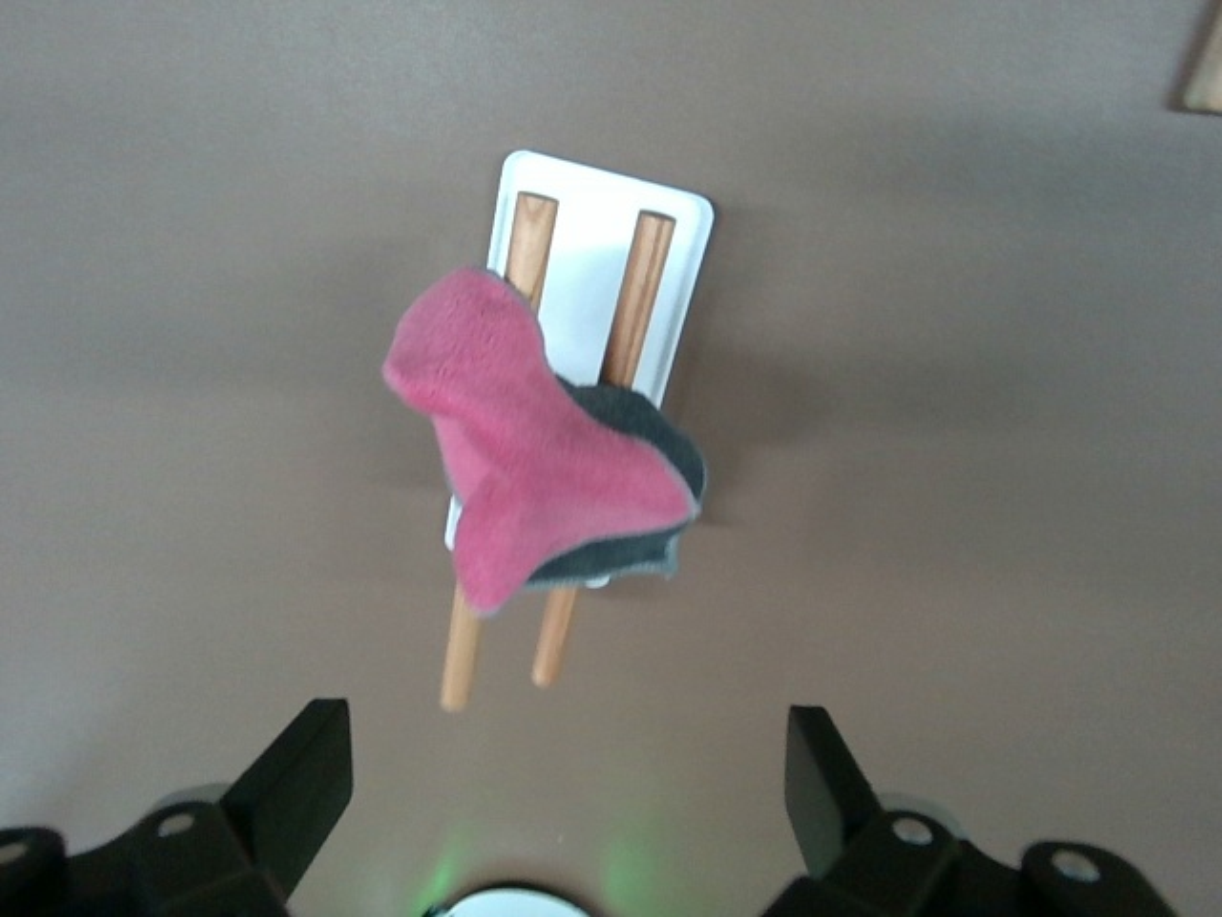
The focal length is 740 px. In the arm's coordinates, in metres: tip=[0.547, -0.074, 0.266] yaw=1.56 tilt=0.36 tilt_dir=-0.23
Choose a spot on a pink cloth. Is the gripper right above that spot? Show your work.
Pink cloth: at (545, 478)
Spot straight below the gripper: (613, 500)
Error right in the image ≈ -0.024 m
Error up in the image ≈ 0.013 m
Image right, in the arm's axes = (cos(yaw), sin(yaw)) = (cos(1.56), sin(1.56)) = (0.011, 1.000)
Image up, in the arm's axes = (-sin(yaw), cos(yaw)) = (-1.000, 0.011)
Move = error right · image right + error up · image up = -0.024 · (0.011, 1.000) + 0.013 · (-1.000, 0.011) = (-0.013, -0.024) m
Goal = tip + move = (0.547, -0.074) + (-0.013, -0.024) = (0.534, -0.098) m
Distance to move = √((-0.013)² + (-0.024)²) = 0.027 m
Lined up (within 0.02 m)? 0.027 ≥ 0.02, so no
